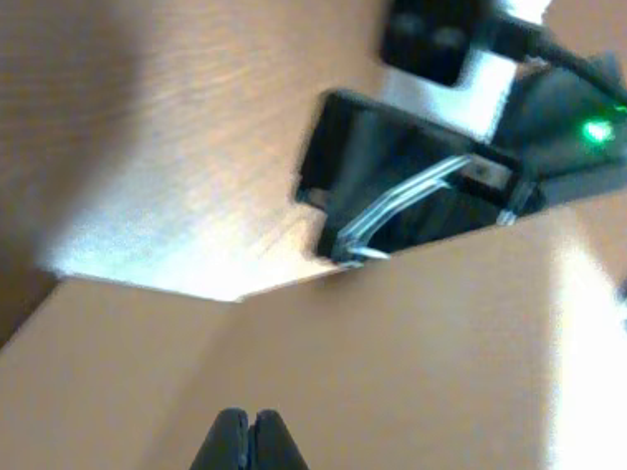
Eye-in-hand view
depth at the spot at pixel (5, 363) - 228 millimeters
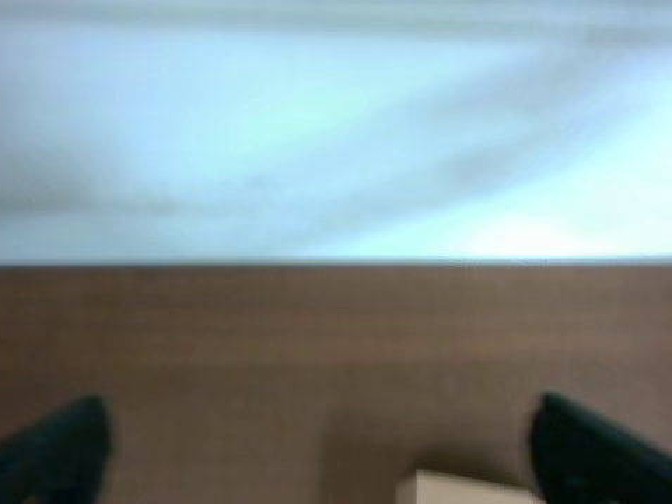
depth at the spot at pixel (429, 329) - 631 millimeters
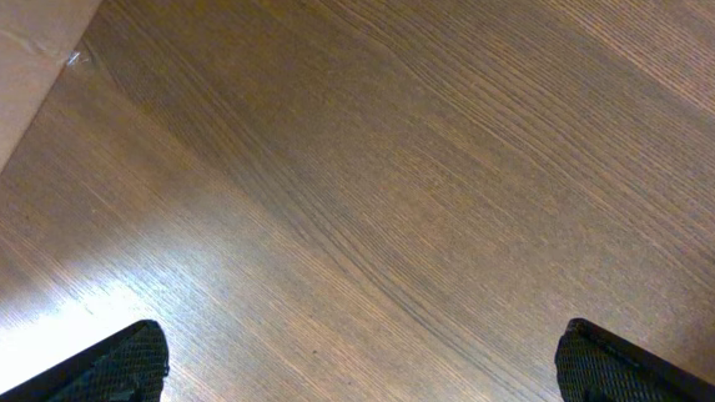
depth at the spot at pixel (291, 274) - 372 millimeters
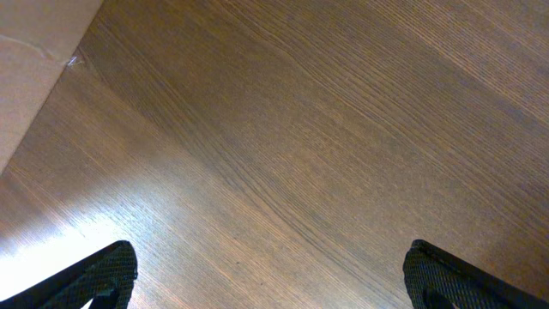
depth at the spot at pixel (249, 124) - 359 millimeters
